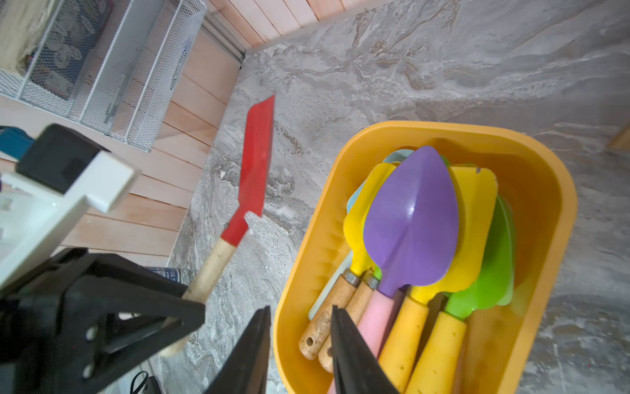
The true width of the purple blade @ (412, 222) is 0.078 meters.
